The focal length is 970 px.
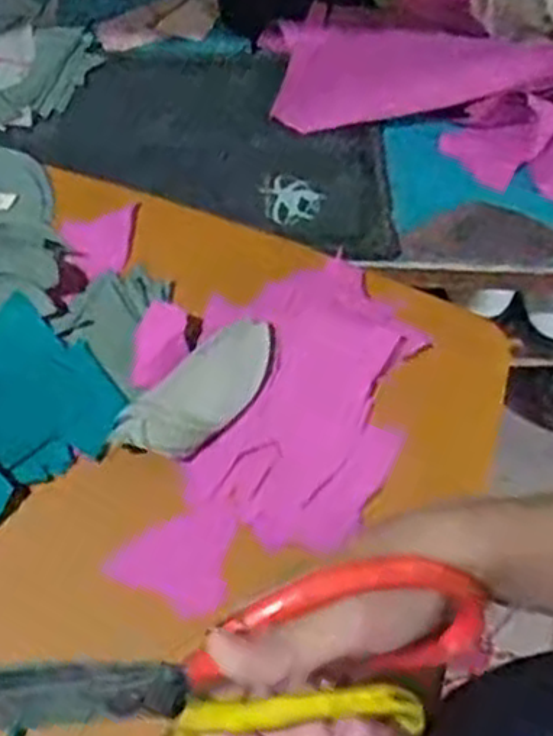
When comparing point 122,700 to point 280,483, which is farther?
point 280,483

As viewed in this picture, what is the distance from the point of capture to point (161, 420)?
2.020 feet

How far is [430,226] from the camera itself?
0.889 m

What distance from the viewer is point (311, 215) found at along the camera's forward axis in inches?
35.12

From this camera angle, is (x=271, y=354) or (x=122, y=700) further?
(x=271, y=354)

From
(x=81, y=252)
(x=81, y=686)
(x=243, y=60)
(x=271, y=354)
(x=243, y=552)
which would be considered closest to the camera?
(x=81, y=686)

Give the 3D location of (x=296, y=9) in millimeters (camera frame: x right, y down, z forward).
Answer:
(25, -426, 1126)

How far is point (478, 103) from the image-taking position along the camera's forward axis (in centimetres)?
93.9

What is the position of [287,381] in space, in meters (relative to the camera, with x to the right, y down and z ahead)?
(0.006, 0.008, 0.658)

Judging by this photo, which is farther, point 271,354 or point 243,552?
point 271,354

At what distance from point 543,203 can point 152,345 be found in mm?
475

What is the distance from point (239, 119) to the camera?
957mm

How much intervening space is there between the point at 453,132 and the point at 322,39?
0.537ft

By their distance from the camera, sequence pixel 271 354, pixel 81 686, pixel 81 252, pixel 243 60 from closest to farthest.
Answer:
pixel 81 686 < pixel 271 354 < pixel 81 252 < pixel 243 60

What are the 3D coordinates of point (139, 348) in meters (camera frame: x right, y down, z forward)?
(-0.091, -0.013, 0.646)

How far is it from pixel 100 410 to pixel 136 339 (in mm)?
53

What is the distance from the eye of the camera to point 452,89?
36.59 inches

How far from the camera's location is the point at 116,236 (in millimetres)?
734

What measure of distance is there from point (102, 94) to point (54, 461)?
0.477 m

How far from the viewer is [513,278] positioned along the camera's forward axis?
0.914m

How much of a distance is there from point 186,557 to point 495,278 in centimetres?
45.0

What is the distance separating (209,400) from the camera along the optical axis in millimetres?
635

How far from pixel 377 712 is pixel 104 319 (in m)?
0.348
